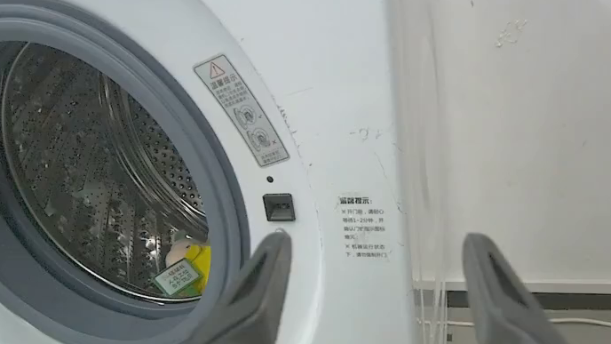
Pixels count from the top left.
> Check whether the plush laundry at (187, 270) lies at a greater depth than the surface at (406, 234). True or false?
True
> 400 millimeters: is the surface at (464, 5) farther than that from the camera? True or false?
True
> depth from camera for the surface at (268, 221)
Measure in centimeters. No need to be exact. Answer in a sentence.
The surface at (268, 221) appears at a camera distance of 35 centimeters.
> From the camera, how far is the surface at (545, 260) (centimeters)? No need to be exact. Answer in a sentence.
The surface at (545, 260) lies at roughly 76 centimeters from the camera.
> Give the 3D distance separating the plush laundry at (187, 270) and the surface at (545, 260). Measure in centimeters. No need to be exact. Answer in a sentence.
The plush laundry at (187, 270) and the surface at (545, 260) sit about 63 centimeters from each other.
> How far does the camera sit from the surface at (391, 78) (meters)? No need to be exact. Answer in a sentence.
The camera sees the surface at (391, 78) at a depth of 0.27 meters.
